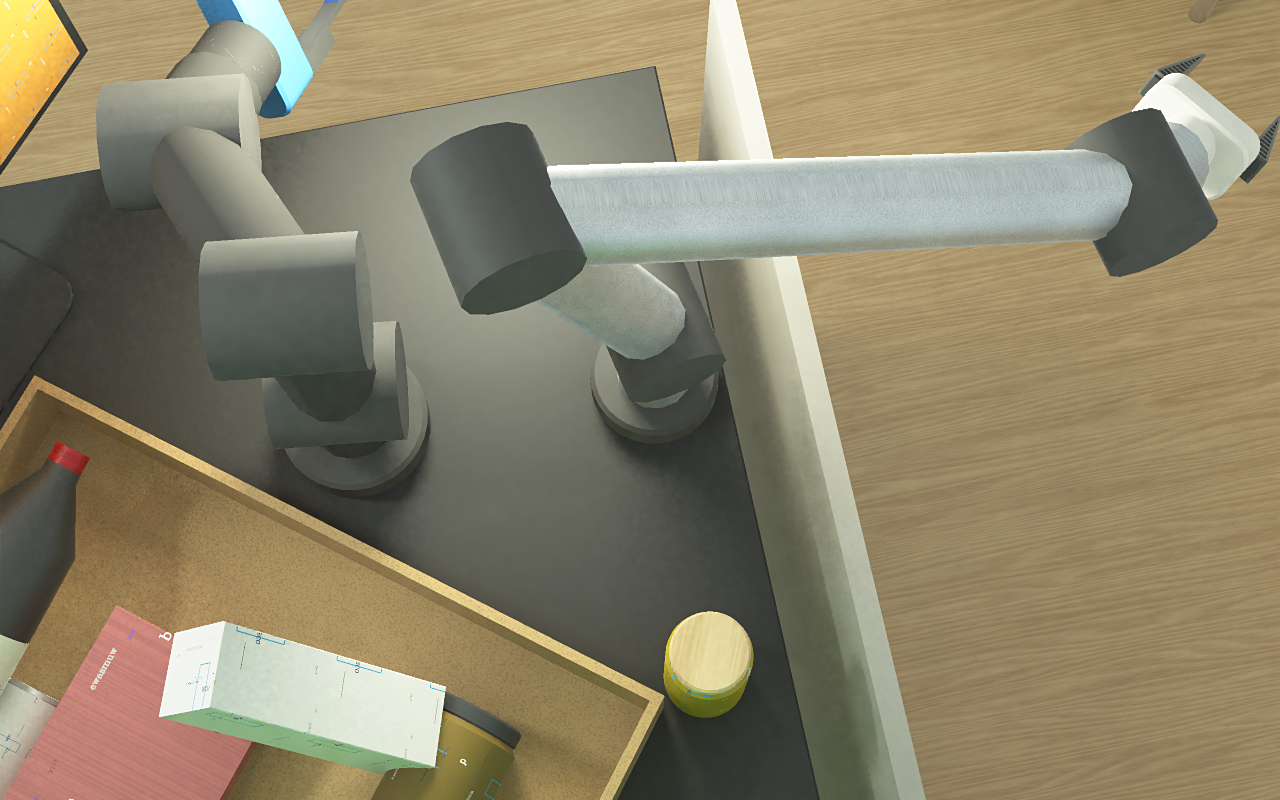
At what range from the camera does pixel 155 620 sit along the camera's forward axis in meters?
1.758

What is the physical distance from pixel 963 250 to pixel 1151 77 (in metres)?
1.212

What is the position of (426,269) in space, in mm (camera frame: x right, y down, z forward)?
(-193, -118, 1850)

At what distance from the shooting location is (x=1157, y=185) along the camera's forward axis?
1.462 meters

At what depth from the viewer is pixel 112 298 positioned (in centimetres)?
184.2

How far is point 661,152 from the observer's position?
1.882 metres

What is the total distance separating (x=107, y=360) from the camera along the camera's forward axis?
1826 mm

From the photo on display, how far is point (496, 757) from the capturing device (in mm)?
1654

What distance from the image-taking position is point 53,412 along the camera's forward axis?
1795 mm

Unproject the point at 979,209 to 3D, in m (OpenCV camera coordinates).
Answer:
(0.235, -0.132, 1.417)

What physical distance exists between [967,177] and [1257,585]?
1.476 meters

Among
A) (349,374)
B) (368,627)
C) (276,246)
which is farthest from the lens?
(368,627)

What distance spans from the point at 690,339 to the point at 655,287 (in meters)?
0.087

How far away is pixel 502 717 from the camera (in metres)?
1.736

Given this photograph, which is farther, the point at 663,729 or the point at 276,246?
the point at 663,729

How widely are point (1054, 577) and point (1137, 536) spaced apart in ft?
0.414

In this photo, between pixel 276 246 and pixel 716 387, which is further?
pixel 716 387
